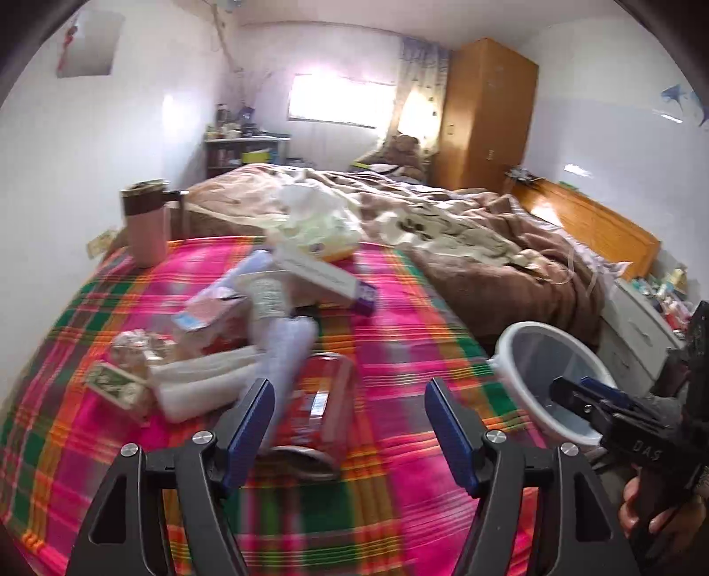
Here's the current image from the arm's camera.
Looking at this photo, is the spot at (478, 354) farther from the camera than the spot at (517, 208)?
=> No
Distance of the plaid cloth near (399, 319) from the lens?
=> 33.4cm
